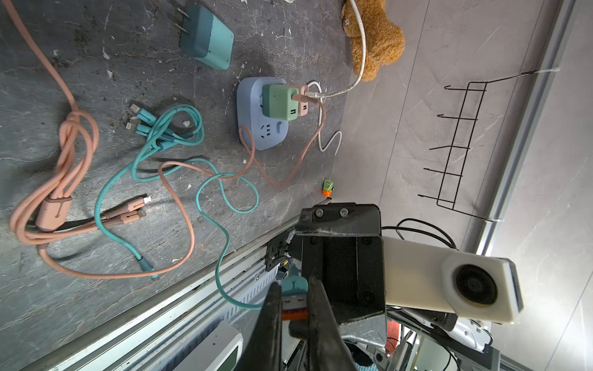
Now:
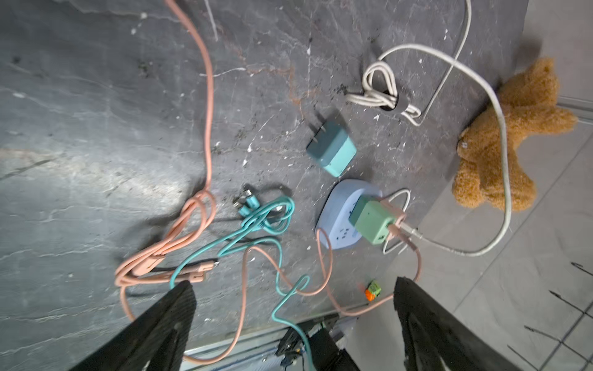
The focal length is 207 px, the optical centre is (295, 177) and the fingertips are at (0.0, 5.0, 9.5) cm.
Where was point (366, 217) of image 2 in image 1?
[274, 101]
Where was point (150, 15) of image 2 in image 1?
out of view
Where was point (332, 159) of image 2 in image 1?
[209, 44]
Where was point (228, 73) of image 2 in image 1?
out of view
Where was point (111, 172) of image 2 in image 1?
out of view
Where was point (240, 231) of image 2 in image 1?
[150, 151]
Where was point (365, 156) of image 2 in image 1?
[254, 49]
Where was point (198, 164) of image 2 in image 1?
[45, 83]
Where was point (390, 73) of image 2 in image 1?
out of view
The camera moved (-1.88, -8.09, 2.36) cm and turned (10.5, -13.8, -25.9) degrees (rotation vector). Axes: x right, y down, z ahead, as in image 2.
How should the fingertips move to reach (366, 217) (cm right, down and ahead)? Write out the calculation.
Same point in image 1: (274, 101)
Lens distortion: small, but non-square pixels can throw off triangulation
Estimated depth ≈ 26.4 cm
Right of the camera ≈ 9.0 cm
Down from the camera ≈ 4.8 cm
Offset = (right, down, depth) - fingertips = (9.0, 4.8, 26.4) - (0.0, 5.0, 9.5) = (9.0, -0.2, 16.9) cm
Between the fingers? no
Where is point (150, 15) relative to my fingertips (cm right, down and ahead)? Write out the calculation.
Same point in image 1: out of view, so can't triangulate
Estimated depth ≈ 11.4 cm
Right of the camera ≈ -8.0 cm
Down from the camera ≈ -8.3 cm
Offset = (right, down, depth) - fingertips = (-8.0, -8.3, 11.4) - (0.0, 5.0, 9.5) = (-8.0, -13.3, 1.9) cm
Between the fingers? no
